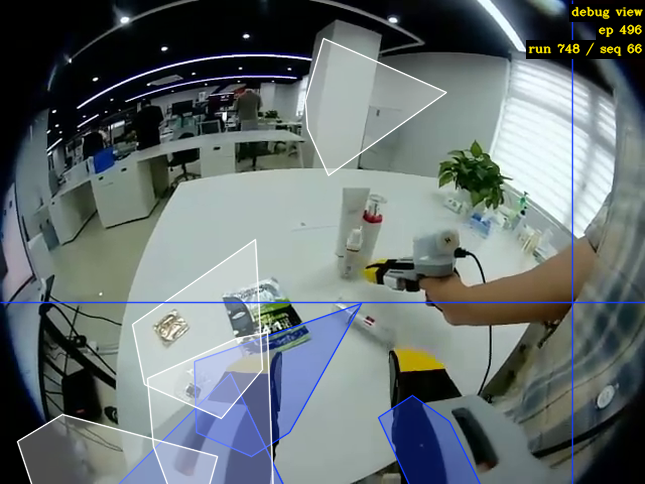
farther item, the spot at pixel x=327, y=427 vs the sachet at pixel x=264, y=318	sachet at pixel x=264, y=318
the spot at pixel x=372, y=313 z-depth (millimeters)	388
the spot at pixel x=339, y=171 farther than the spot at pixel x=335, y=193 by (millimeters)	257
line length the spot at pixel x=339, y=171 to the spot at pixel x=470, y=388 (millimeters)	1090
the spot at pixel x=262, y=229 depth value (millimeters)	556
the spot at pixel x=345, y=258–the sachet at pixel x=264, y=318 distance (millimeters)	201
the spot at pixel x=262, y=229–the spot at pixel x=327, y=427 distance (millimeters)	489
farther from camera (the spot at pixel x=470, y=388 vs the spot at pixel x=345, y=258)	spot at pixel x=345, y=258
